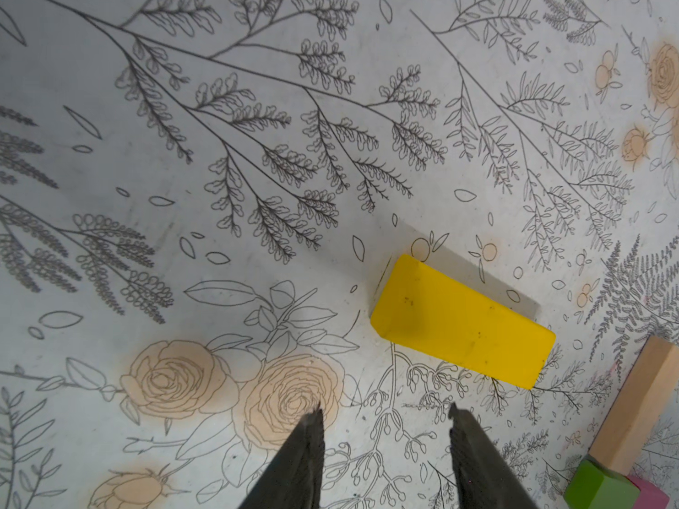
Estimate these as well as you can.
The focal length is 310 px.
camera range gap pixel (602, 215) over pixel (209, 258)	5 cm.
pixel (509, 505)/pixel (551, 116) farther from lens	Pixel (551, 116).
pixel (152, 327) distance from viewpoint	10 cm.
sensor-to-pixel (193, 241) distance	10 cm.
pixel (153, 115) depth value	9 cm.
